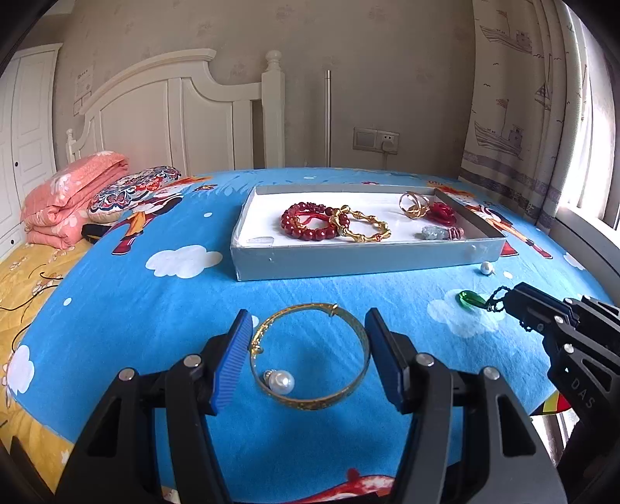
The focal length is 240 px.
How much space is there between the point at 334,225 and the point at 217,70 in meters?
0.938

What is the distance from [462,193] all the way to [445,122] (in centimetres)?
48.2

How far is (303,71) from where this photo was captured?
0.700 metres

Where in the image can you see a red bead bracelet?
(303, 220)

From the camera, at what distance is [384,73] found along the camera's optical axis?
666 mm

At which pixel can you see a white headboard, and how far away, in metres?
(174, 116), 0.775 metres

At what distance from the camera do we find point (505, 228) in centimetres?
30.7

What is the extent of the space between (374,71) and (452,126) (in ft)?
1.215

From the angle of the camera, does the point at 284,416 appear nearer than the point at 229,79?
Yes

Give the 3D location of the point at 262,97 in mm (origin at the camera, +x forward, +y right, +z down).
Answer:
(709, -168, -564)

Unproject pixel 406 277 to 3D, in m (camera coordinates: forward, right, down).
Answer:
(0.201, 0.087, 0.020)

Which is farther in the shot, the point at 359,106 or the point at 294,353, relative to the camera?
the point at 359,106

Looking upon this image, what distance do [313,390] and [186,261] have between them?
176mm

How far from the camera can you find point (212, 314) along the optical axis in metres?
0.162

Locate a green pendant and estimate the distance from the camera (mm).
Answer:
(469, 300), 166 mm

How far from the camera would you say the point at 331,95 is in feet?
2.230

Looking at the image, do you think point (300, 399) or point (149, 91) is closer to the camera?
point (300, 399)

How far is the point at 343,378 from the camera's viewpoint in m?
0.122

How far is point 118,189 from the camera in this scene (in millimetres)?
560

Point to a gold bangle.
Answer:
(310, 355)

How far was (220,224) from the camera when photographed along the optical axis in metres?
0.289

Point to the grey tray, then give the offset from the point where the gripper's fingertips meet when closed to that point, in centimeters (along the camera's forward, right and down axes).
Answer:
(348, 257), offset (6.1, 3.2, -3.3)

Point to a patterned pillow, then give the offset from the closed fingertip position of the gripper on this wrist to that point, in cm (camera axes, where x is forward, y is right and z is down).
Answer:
[135,190], offset (41.9, -50.9, -22.5)
